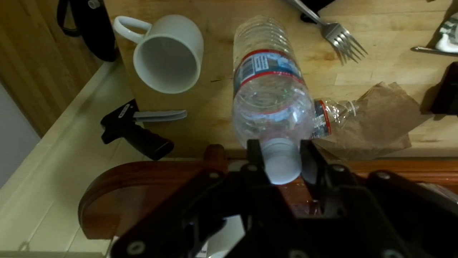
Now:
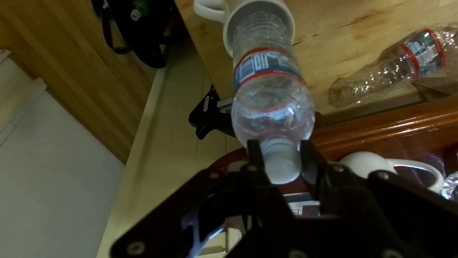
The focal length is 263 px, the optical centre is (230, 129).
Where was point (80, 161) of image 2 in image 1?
out of view
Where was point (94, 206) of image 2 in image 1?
out of view
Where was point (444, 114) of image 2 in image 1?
hidden
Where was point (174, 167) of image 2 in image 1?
[83, 165]
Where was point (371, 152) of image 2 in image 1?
hidden
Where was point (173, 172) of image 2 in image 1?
[80, 170]
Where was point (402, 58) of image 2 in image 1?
hidden
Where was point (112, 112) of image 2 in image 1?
[49, 90]
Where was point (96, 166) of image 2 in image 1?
[13, 143]
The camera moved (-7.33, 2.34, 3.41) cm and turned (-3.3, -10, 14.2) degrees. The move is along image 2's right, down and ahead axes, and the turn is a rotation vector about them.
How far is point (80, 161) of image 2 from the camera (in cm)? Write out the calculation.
Same point in image 1: out of view, so can't triangulate
Depth by eye ≈ 161.1 cm
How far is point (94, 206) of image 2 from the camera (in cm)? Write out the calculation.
Same point in image 1: out of view, so can't triangulate
Depth by eye ≈ 164.5 cm
